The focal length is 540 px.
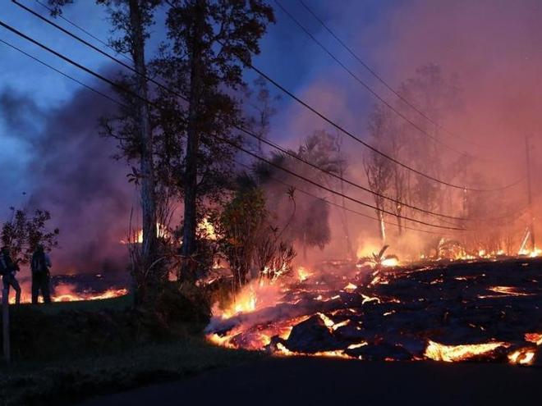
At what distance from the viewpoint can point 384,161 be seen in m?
63.6

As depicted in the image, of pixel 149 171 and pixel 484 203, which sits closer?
pixel 149 171

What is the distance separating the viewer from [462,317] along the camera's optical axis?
12.4 meters

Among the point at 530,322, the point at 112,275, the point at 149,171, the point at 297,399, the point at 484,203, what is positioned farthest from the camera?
the point at 484,203

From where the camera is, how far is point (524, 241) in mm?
48714

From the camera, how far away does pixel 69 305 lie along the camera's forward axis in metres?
15.7

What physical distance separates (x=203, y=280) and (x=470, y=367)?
36.2ft

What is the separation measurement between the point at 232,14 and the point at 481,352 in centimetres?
1631

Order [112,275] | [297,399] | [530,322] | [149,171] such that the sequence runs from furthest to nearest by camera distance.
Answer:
[112,275]
[149,171]
[530,322]
[297,399]

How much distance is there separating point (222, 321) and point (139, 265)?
279 cm

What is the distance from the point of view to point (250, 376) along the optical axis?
9.34 m

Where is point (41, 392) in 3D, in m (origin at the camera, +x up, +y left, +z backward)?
(-2.72, 3.28, -7.84)

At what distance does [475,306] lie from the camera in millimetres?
13505

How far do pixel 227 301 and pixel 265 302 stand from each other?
133 cm

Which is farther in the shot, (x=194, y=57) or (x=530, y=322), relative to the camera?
(x=194, y=57)

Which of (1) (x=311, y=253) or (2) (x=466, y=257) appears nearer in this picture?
(2) (x=466, y=257)

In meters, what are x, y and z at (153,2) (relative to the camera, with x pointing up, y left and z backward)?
(7.52, 4.42, -20.39)

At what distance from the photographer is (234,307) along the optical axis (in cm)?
1774

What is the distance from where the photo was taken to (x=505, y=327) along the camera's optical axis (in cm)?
1133

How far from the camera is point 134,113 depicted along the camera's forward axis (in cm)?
2149

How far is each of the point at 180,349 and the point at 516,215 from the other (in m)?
52.1

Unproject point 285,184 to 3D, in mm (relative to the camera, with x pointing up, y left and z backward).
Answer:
(1546, -1238, -46172)

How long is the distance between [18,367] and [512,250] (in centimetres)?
5439
